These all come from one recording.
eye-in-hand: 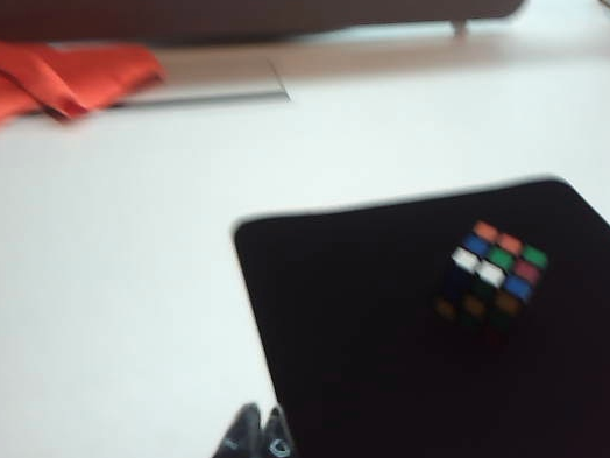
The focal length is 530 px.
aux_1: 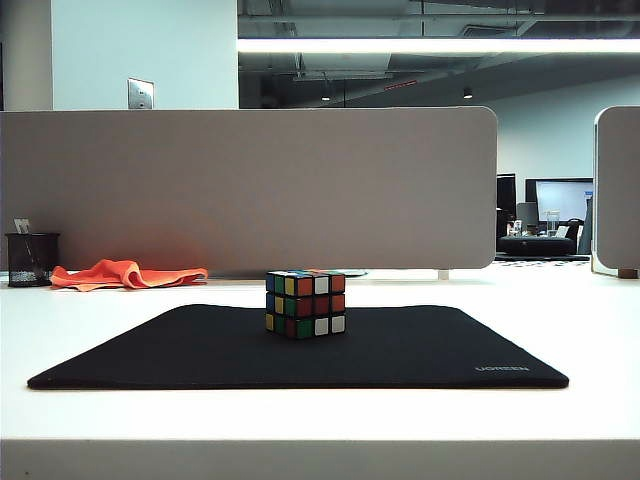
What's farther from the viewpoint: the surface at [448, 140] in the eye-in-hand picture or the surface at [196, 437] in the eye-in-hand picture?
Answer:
The surface at [448, 140] in the eye-in-hand picture
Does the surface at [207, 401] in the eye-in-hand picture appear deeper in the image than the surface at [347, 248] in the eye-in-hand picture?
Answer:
No
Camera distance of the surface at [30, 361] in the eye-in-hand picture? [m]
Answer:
Approximately 0.376 metres
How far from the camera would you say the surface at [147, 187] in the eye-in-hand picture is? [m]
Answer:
Approximately 0.515 metres
